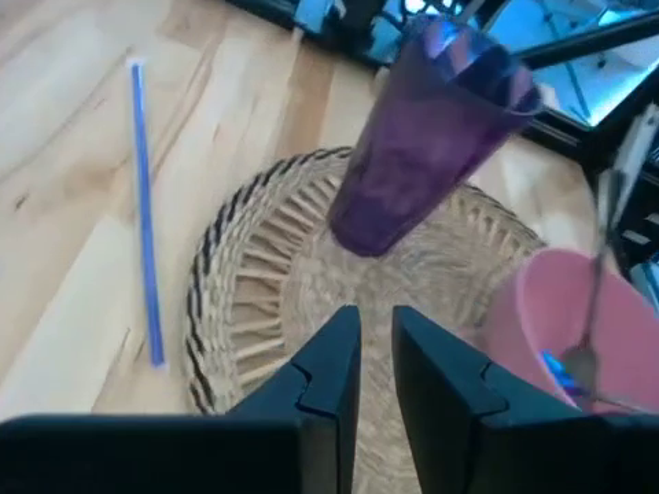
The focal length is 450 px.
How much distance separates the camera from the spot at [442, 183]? 28.5cm
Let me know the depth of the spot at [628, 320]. 34.8cm
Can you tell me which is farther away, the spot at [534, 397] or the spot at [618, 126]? The spot at [618, 126]
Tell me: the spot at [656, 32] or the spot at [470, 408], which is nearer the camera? The spot at [470, 408]
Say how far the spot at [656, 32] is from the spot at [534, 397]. 56.8cm
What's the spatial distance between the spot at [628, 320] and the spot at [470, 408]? 36.5cm
